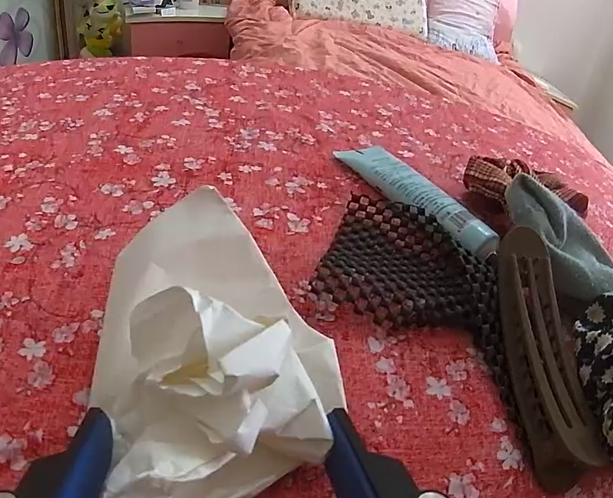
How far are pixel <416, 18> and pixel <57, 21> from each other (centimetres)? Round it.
168
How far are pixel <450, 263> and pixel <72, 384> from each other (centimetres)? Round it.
16
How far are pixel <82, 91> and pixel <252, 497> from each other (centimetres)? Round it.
30
